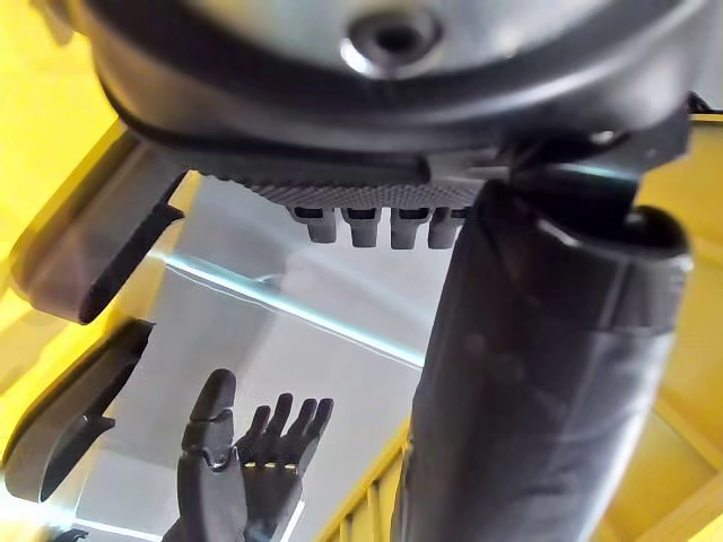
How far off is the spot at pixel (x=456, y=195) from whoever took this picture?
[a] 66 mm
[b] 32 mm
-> [a] 66 mm
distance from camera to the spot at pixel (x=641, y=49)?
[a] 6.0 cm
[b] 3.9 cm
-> [b] 3.9 cm
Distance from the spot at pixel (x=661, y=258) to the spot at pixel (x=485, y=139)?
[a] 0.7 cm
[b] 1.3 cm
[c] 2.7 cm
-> [c] 2.7 cm
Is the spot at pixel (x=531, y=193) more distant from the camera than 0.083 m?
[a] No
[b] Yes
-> [a] No
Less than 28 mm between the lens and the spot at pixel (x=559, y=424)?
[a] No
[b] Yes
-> [a] No
